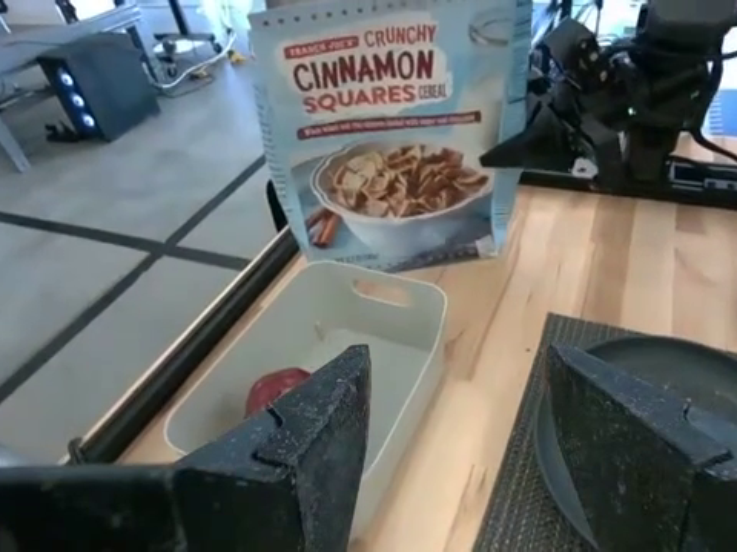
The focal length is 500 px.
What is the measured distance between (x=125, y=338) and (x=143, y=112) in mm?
2107

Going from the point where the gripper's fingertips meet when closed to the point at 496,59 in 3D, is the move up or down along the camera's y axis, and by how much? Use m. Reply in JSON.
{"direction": "up", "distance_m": 0.196}

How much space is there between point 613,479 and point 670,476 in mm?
16

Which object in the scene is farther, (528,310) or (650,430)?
(528,310)

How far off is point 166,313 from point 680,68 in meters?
1.834

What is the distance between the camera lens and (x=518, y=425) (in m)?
0.384

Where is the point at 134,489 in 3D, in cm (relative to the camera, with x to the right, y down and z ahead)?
(-1.7, 1.5, 3.6)

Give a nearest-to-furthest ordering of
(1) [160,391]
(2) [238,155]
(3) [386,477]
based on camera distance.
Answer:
1. (3) [386,477]
2. (1) [160,391]
3. (2) [238,155]

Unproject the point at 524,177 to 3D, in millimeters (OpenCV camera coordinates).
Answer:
(206, -130, 640)

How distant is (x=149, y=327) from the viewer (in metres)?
1.849

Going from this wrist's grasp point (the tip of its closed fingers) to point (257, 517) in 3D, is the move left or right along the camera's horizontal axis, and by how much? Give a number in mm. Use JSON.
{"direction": "left", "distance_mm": 31}

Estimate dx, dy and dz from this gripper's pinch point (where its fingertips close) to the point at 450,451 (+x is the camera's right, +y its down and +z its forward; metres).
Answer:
(0.044, 0.116, 0.271)

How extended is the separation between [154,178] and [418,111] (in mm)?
2631

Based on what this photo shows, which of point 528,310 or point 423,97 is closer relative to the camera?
point 423,97

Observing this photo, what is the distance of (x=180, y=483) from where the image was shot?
0.037 metres

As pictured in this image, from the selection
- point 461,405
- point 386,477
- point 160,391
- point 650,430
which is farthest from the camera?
point 160,391

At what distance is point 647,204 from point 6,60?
3.455m

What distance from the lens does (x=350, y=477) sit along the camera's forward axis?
8.6 centimetres

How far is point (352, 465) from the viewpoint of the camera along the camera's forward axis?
8.6 centimetres

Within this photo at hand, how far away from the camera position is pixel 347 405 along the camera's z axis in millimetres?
82

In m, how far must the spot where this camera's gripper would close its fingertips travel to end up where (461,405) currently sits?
0.318

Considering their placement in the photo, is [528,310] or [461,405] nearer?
[461,405]

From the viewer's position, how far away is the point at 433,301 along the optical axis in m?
0.408

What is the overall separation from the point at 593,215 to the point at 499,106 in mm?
229

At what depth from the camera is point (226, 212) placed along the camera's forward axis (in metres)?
2.379

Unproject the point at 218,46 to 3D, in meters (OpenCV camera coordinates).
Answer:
(-1.208, -1.871, 4.169)

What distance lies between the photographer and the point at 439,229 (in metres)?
0.511
